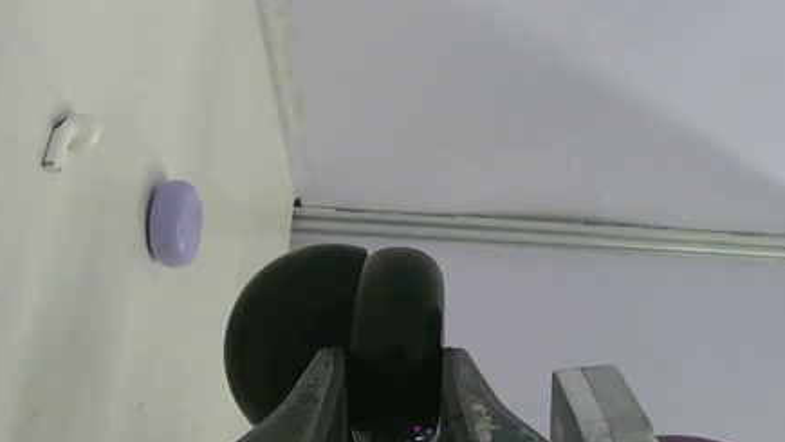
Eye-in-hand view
What's the depth of the round lilac disc at pixel 174,210 in this frame? Measure in centimeters. No need to be exact. Tell me briefly.
Roughly 38 cm.
Could you tell me how long the round lilac disc at pixel 174,210 is in the real world? Measure in centimeters. No need to be exact. Tell me briefly.
Looks like 5 cm.
